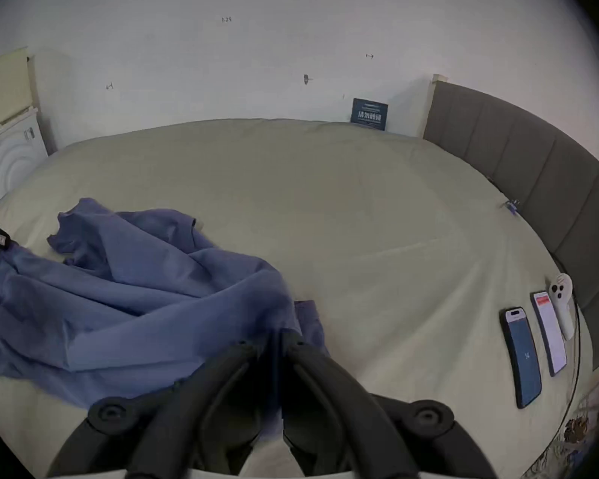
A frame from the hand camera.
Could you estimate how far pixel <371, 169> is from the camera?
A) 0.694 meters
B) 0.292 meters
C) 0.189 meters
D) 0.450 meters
D) 0.450 meters

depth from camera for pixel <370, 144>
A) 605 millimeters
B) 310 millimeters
A) 605 millimeters

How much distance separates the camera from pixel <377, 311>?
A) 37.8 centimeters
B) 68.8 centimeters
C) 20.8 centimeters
C) 20.8 centimeters

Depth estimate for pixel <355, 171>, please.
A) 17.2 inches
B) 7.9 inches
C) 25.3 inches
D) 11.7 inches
A) 17.2 inches

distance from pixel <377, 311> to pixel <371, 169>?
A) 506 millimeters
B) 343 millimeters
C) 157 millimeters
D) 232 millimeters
B) 343 millimeters

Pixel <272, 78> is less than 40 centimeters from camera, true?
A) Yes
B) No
B) No

